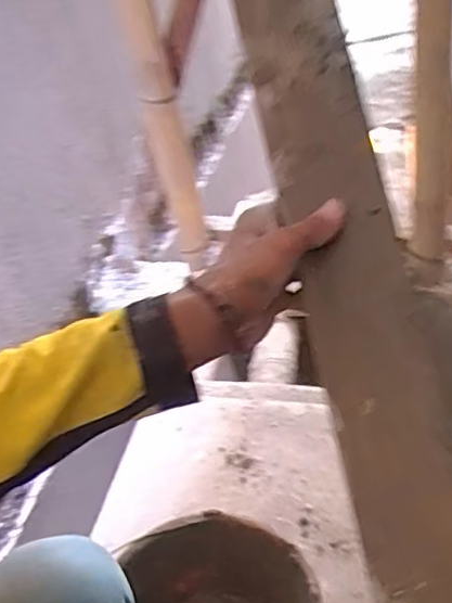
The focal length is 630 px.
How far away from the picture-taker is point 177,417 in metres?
1.140

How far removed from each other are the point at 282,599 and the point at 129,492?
0.341m

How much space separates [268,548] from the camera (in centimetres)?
75.5

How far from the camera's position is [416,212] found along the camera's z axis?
1378 mm

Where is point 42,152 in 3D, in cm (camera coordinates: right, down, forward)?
(-38.9, -31.4, 149.7)

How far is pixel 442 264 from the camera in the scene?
1409 millimetres

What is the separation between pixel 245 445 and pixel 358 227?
71.0 centimetres

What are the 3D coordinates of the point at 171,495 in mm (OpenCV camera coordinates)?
(-86, 322, 1029)

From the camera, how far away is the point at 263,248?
408 millimetres

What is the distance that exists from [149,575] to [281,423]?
0.373m

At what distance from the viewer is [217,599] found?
84.9cm

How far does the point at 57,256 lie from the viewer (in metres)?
1.506

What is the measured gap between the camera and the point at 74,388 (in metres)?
0.398

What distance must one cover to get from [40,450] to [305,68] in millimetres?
319

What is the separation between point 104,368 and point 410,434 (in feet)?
0.658

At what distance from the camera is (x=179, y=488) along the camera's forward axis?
1037 millimetres

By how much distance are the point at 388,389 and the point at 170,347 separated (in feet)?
0.482

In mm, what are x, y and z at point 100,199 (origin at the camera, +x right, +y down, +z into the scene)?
(-298, -240, 1653)
